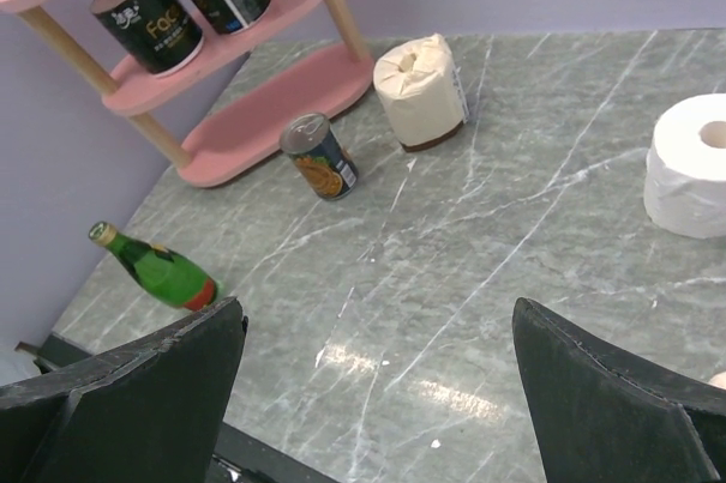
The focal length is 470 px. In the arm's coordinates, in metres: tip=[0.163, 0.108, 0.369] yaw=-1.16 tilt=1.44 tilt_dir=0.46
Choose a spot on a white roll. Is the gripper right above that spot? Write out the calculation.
White roll: at (709, 164)
Spot straight below the gripper: (522, 465)
Offset right in the image: about 0.210 m
Offset up in the image: about 0.232 m
Image right, in the arm's axes = (cos(yaw), sin(yaw)) = (cos(-1.16), sin(-1.16)) = (0.399, -0.917)
Image up, in the arm's axes = (-sin(yaw), cos(yaw)) = (0.917, 0.399)
Move = offset right * image right + offset up * image up = 0.210 * (0.399, -0.917) + 0.232 * (0.917, 0.399) = (0.297, -0.100) m
Goal = tip + move = (0.163, 0.108) + (0.297, -0.100) = (0.460, 0.008) m
Distance to move = sqrt(0.297^2 + (-0.100)^2) = 0.313 m
Lined up (within 0.02 m)? 0.313 >= 0.02, so no
